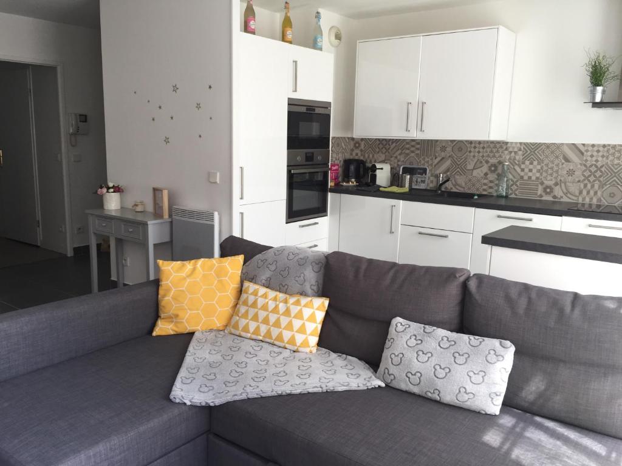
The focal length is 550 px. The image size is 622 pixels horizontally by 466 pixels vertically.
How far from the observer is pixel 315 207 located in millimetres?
4789

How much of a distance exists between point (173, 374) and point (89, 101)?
4.70 m

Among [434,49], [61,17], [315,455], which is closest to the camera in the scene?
[315,455]

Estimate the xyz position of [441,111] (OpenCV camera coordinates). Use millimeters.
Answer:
(1045, -972, 4375)

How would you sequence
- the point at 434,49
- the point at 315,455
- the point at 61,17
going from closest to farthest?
the point at 315,455 < the point at 434,49 < the point at 61,17

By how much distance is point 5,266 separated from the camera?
5.52m

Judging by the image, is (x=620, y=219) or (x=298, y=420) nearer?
(x=298, y=420)

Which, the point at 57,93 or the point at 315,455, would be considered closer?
the point at 315,455

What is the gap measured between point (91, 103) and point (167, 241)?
2730 mm

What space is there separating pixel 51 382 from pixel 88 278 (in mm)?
3176

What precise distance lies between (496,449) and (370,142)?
12.7ft

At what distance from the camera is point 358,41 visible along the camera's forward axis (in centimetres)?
470

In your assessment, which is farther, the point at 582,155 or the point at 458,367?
the point at 582,155

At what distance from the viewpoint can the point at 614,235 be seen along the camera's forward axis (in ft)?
11.8

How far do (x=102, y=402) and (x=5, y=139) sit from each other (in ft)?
18.7

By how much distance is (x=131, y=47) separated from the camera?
4250 millimetres

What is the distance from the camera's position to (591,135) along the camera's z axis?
4098mm

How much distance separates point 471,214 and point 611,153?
3.65 feet

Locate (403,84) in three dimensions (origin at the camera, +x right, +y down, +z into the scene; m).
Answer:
(0.77, -1.23, 4.53)

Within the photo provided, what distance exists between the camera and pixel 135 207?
4.34 meters

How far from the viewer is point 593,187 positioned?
4164 mm

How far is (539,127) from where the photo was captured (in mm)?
4312

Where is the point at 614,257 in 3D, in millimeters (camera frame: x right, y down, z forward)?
(1221, 99, 2205)
